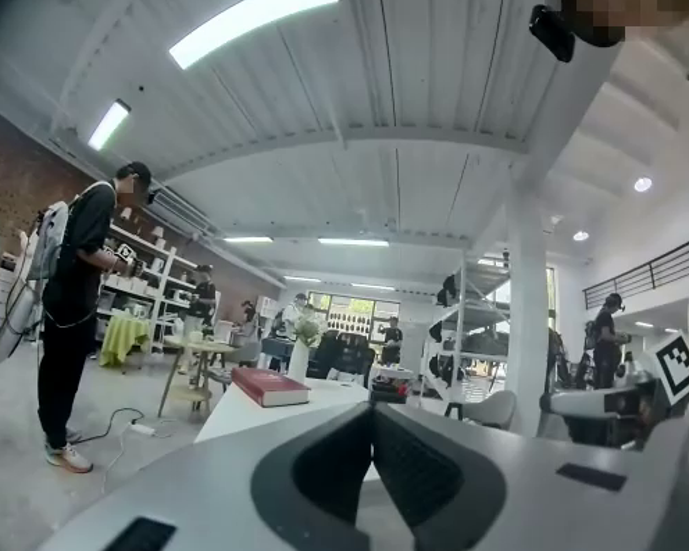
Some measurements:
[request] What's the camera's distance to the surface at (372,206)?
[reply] Roughly 304 cm.
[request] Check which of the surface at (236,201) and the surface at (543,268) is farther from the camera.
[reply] That's the surface at (236,201).
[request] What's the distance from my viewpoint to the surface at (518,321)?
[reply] 131 cm or so.
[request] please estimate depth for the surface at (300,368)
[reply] Looks like 78 cm.
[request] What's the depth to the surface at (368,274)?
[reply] Roughly 452 cm from the viewpoint.
